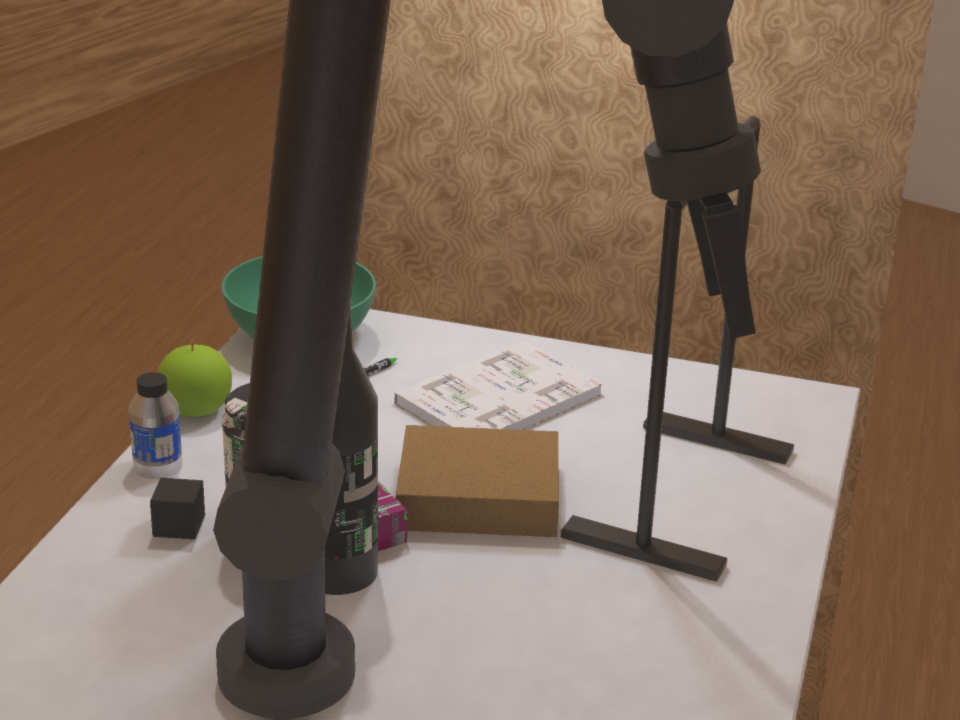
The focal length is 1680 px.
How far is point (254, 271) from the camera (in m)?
2.02
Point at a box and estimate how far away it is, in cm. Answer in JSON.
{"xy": [480, 480], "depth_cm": 165.3}
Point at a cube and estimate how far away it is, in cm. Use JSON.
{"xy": [177, 508], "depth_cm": 160.6}
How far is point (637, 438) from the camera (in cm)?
181.4
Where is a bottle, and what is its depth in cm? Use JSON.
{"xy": [155, 428], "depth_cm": 168.7}
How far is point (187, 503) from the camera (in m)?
1.60
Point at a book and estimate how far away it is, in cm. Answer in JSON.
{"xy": [500, 391], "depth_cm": 186.5}
